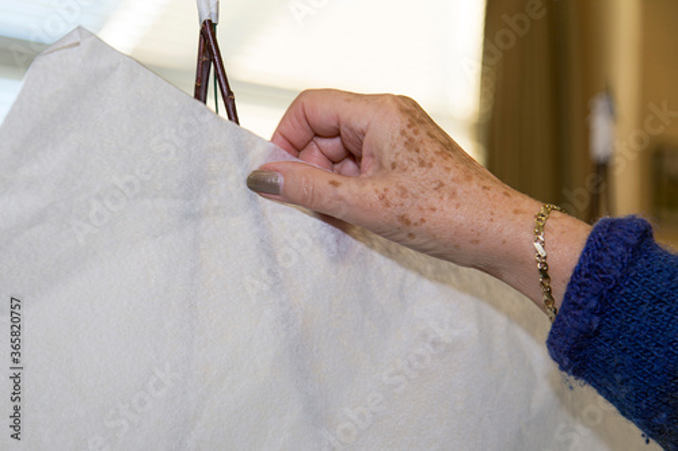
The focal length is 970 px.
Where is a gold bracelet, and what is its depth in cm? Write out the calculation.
Pixel: (543, 259)
Opposite edges: (543, 206), (551, 321)
Apparent span = sqrt((551 - 543)^2 + (321 - 206)^2) = 115 px
Actual span ≈ 6.2 cm
Depth = focal length * actual span / apparent span = 970 * 6.2 / 115 = 52.3 cm
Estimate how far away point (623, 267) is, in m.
0.486
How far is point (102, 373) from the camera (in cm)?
48.1
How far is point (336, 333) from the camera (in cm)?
53.8
